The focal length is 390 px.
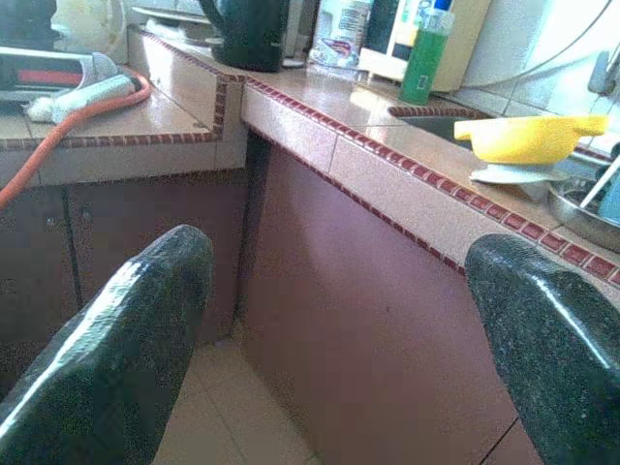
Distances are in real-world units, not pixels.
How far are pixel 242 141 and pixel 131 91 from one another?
0.783 feet

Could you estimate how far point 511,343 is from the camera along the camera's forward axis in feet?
0.263

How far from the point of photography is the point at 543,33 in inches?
31.09

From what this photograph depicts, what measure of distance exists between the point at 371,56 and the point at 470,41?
217 millimetres

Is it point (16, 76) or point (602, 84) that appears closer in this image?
point (16, 76)

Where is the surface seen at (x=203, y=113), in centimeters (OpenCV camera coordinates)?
(-20.0, -21.1, 72.3)

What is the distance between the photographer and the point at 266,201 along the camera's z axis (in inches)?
31.69

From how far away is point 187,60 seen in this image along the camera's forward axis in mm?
751

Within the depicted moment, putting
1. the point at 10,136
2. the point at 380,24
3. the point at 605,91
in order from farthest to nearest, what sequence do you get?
the point at 380,24
the point at 605,91
the point at 10,136

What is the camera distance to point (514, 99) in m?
0.852

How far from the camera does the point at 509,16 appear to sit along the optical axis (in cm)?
83.2

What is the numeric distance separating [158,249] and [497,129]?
39.3 cm

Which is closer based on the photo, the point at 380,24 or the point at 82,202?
the point at 82,202

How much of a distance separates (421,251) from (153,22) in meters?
0.833

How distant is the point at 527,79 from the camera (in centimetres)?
82.6

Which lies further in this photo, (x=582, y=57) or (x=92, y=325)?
(x=582, y=57)

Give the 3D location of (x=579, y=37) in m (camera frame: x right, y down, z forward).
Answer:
(0.510, -0.360, 0.739)

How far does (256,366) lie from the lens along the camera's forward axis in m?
1.009

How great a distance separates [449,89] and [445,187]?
57.3cm

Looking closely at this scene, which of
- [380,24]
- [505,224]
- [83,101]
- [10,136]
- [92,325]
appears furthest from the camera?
[380,24]

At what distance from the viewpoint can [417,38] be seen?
729 millimetres

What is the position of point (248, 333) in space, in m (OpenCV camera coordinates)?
(-0.163, 0.277, 1.009)

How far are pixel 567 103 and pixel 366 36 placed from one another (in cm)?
45.8
